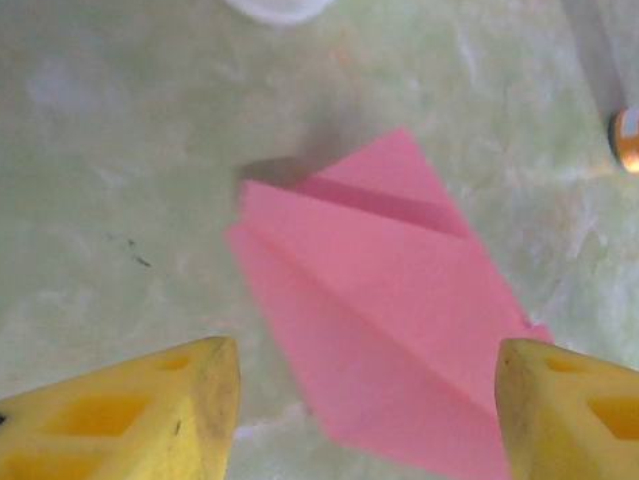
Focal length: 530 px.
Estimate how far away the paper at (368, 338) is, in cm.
22.7
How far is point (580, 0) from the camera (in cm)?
43.5
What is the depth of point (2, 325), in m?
0.167
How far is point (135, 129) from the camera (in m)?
0.201
